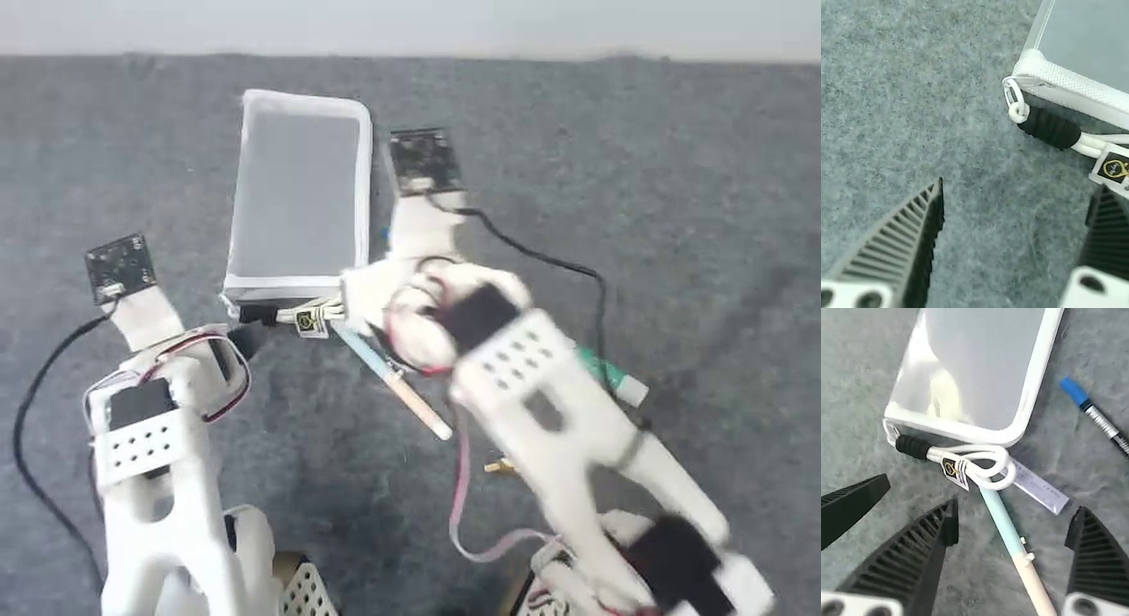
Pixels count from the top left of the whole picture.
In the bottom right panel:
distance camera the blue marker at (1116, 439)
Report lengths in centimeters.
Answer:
Its depth is about 21.6 centimeters.
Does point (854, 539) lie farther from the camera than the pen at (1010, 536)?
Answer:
yes
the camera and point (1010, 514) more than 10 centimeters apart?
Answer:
yes
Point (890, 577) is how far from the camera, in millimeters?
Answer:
Approximately 84 millimeters.
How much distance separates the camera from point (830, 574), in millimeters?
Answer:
The depth is 272 millimeters.
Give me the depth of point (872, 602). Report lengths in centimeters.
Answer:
Roughly 7.3 centimeters from the viewpoint.
